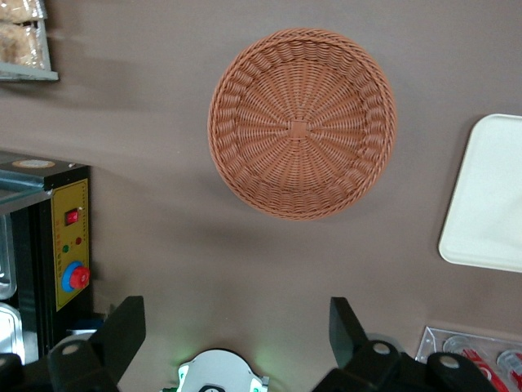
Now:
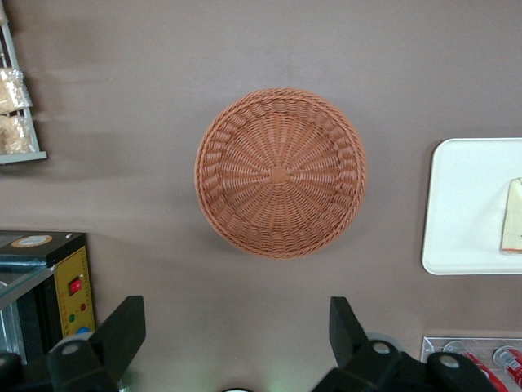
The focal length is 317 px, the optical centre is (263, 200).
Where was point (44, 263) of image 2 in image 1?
[41, 185]
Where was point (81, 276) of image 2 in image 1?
[80, 209]
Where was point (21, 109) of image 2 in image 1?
[35, 21]
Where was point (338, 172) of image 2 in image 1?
[363, 136]
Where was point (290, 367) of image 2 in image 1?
[281, 335]
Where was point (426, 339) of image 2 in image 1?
[428, 329]
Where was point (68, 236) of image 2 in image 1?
[70, 165]
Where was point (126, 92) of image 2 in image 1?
[148, 18]
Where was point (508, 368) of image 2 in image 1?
[512, 373]
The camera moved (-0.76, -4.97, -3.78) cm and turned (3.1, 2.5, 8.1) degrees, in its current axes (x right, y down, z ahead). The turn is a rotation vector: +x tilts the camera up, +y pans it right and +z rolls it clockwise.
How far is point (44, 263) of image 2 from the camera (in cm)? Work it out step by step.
Match in image 1: (41, 185)
Lens distortion: small
Without the rotation = (41, 185) rotated by (-3.1, -2.5, -8.1) degrees = (21, 235)
Parallax in y = 235 - 263 = -28 px
Pixels from centre = 235 - 200 = 35 px
Depth = (focal length * move down - pixels from centre * move ahead) / parallax = (317 * (-4.97) - 35 * (-3.78)) / (-28) = (-1575.49 - (-132.3)) / (-28) = -1443.19 / (-28) = 51.5 cm
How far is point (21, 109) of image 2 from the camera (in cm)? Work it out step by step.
Match in image 1: (35, 21)
Lens distortion: small
Without the rotation = (35, 21) rotated by (-3.1, -2.5, -8.1) degrees = (-3, 72)
Parallax in y = 72 - 109 = -37 px
Pixels from centre = 72 - 200 = -128 px
Depth = (focal length * move down - pixels from centre * move ahead) / parallax = (317 * (-4.97) - (-128) * (-3.78)) / (-37) = (-1575.49 - 483.84) / (-37) = -2059.33 / (-37) = 55.7 cm
